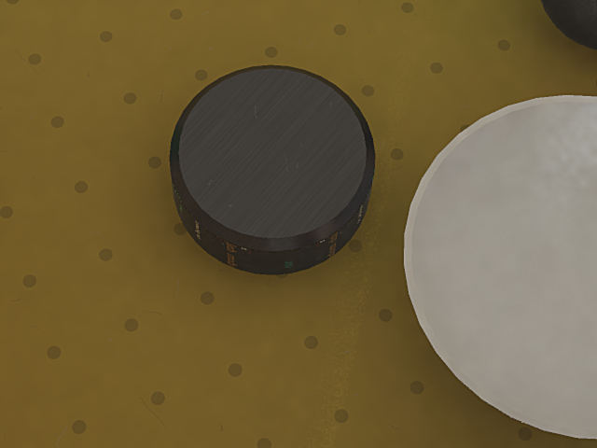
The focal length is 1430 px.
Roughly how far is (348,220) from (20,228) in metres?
0.14

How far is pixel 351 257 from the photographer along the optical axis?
606 millimetres

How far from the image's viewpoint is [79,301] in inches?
23.41

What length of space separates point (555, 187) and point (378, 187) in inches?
2.99

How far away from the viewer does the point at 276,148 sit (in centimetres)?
58.6

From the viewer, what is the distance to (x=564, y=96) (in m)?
0.59

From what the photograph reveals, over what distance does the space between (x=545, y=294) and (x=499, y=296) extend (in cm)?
1.9

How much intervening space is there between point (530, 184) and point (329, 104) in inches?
3.68

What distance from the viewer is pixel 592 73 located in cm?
64.4

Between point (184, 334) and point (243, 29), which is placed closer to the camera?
point (184, 334)

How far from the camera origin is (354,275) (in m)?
0.60

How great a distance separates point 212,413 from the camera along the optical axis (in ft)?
1.90

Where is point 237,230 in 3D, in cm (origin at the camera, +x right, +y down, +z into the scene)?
(-2.4, 0.2, 57.1)

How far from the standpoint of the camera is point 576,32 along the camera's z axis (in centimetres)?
61.6

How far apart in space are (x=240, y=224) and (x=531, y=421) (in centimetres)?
13.8

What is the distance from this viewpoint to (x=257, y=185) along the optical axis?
57.9cm

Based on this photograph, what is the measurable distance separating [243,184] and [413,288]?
0.08 meters

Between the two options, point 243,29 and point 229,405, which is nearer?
point 229,405

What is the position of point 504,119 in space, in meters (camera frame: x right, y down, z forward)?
(0.085, -0.043, 0.590)

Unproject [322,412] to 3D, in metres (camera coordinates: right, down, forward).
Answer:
(0.010, 0.076, 0.579)
